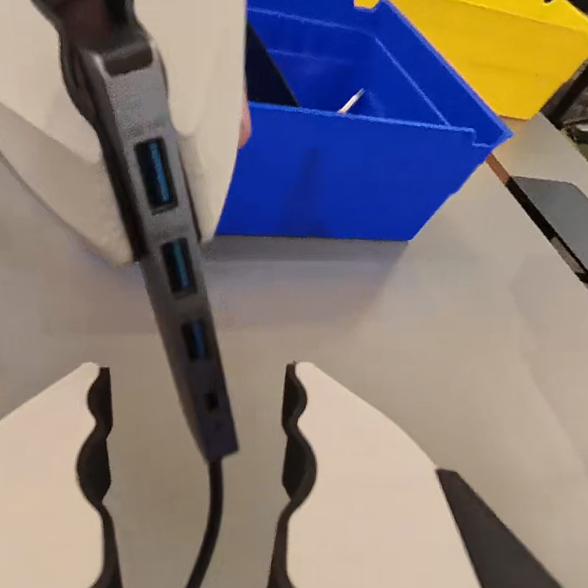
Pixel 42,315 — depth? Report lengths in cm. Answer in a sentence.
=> The distance between the lens and pixel 42,315 is 29.1 cm.
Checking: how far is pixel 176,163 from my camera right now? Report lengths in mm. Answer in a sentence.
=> From the lens, pixel 176,163 is about 103 mm away.
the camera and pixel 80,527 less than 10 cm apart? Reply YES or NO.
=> YES.
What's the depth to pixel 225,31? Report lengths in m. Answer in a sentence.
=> The camera sees pixel 225,31 at a depth of 0.118 m.
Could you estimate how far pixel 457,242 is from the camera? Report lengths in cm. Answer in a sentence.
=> The estimated depth of pixel 457,242 from the camera is 51.9 cm.
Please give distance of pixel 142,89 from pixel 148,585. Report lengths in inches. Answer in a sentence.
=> Between pixel 142,89 and pixel 148,585, the distance is 7.9 in.
